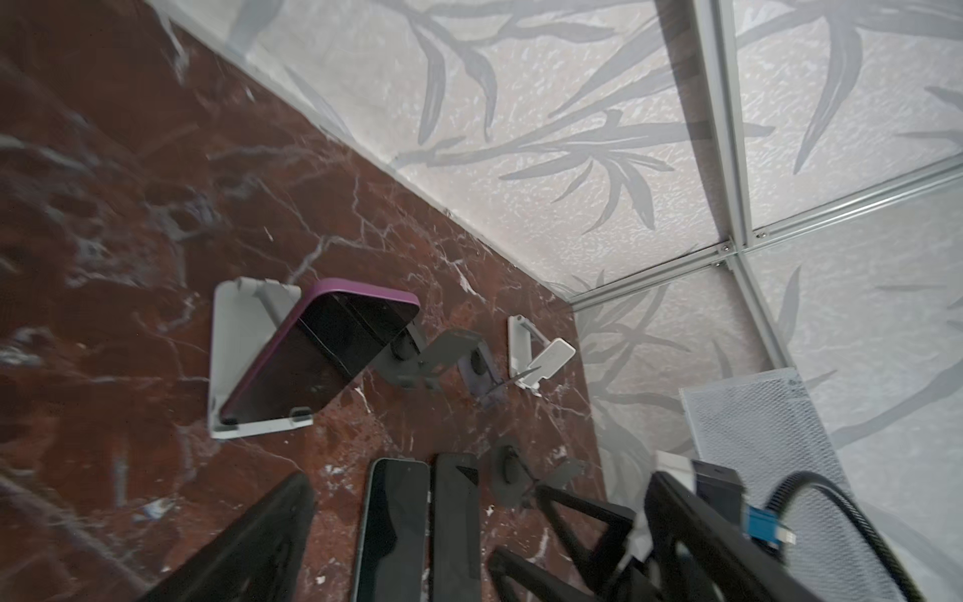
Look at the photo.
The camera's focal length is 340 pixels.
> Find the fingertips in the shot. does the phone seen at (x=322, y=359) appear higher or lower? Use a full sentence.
The phone seen at (x=322, y=359) is higher in the shot.
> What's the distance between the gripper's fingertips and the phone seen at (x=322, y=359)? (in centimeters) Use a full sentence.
The phone seen at (x=322, y=359) is located 15.4 centimeters from the end effector's fingertips.
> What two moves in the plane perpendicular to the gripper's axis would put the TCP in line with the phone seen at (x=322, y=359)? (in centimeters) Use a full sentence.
Aligning the claw with the phone seen at (x=322, y=359) in the gripper's frame takes 9.7 centimeters to the left and 3.9 centimeters down.
